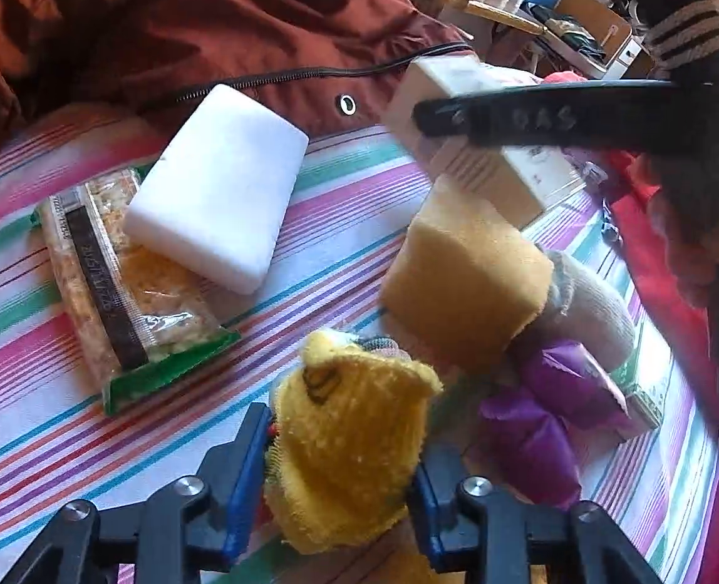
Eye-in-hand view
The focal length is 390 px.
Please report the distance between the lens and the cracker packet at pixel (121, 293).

Approximately 11.7 cm

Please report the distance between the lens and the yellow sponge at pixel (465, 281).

Approximately 14.1 cm

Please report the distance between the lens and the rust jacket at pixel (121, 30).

Approximately 15.5 cm

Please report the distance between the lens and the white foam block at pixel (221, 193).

Approximately 13.7 cm

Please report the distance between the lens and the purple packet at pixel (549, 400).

Approximately 13.6 cm

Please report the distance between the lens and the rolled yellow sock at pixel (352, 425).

Approximately 8.7 cm

